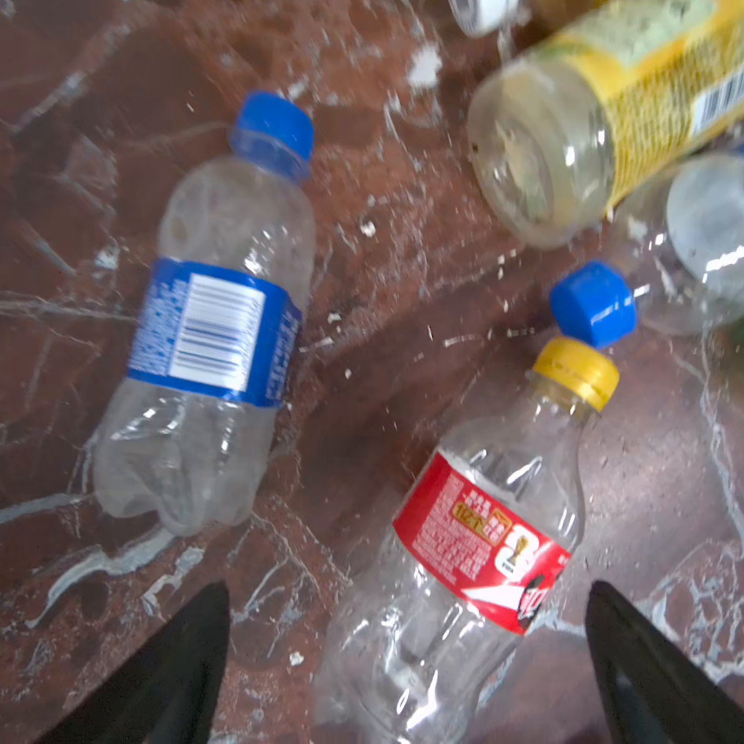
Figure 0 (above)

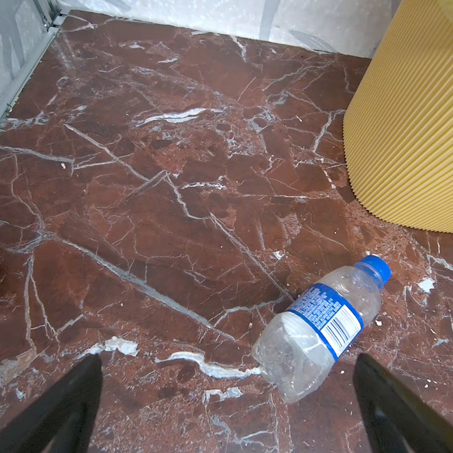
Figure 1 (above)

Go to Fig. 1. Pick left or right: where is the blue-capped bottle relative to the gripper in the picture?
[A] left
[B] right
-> B
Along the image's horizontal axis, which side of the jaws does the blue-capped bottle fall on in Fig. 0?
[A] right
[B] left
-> B
